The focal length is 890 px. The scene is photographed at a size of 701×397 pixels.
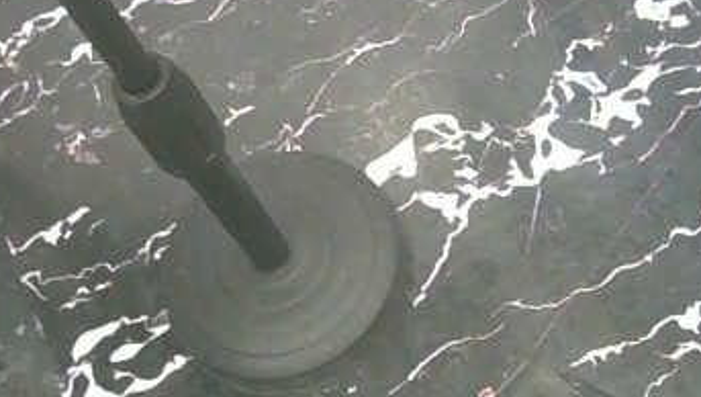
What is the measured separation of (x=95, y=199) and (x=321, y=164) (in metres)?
0.117

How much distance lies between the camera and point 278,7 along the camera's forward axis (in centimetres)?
46.1

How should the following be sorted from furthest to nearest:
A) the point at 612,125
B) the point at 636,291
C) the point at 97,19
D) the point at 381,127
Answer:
the point at 381,127 > the point at 612,125 > the point at 636,291 > the point at 97,19

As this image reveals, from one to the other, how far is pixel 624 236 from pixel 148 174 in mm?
222

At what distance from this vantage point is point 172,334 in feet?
1.279

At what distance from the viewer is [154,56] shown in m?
0.260

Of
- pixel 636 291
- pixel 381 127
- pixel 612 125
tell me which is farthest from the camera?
pixel 381 127

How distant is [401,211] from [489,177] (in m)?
0.041

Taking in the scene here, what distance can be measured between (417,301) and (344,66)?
0.127m

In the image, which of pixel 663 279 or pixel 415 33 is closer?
pixel 663 279

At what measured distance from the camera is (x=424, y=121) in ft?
1.346

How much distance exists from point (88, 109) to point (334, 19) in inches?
5.32

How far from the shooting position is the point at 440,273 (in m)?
0.375

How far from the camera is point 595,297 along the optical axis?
35.6 centimetres

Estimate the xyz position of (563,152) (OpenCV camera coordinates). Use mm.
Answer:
(90, -19, 388)

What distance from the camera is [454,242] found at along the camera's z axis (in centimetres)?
38.0

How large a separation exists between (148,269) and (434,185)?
0.450ft

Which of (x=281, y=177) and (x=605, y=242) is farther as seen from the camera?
(x=281, y=177)

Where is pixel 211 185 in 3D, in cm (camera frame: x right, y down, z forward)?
(-4.9, -0.4, 30.6)

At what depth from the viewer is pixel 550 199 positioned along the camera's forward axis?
379mm

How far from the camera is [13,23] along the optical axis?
502 millimetres

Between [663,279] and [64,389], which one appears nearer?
[663,279]

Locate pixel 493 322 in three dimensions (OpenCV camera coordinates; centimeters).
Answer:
(5.7, 5.0, 36.0)
